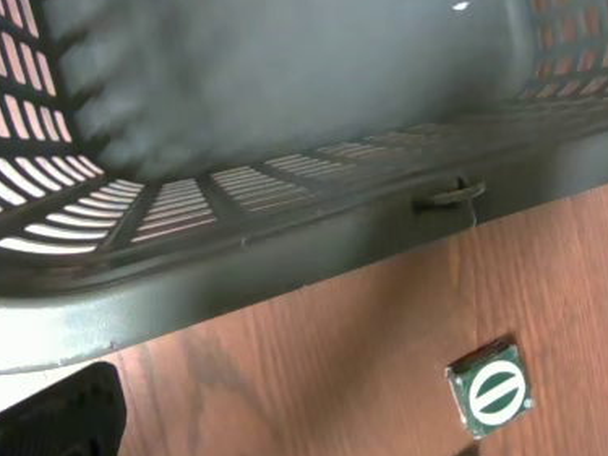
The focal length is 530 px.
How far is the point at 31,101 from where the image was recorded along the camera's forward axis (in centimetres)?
31.8

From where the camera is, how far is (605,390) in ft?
1.68

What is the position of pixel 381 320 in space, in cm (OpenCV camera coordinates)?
(6.8, 7.9, 45.0)

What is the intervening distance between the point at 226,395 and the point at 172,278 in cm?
30.8

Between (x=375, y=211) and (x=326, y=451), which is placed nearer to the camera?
(x=375, y=211)

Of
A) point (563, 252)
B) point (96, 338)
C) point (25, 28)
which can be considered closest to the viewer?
point (96, 338)

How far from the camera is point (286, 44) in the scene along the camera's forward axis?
15.23 inches

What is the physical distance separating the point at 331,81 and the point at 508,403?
317 millimetres

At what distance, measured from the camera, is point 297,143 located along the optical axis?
0.39 m

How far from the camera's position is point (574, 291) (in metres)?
0.49

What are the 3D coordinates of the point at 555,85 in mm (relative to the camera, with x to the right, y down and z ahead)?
(199, -113, 391)

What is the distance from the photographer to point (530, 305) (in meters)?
0.48

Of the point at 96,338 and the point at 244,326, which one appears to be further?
the point at 244,326

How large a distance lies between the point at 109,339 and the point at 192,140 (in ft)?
0.84

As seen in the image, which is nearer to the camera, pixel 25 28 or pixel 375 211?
pixel 375 211

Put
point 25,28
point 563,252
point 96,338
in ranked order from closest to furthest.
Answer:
point 96,338, point 25,28, point 563,252

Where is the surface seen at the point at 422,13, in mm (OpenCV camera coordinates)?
(95, -172, 407)

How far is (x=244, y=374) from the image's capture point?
42.9 centimetres

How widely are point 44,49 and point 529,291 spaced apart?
0.43 meters

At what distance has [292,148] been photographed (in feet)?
1.29

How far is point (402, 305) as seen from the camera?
453mm

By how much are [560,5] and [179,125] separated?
30.8cm

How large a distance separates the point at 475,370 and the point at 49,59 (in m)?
0.40
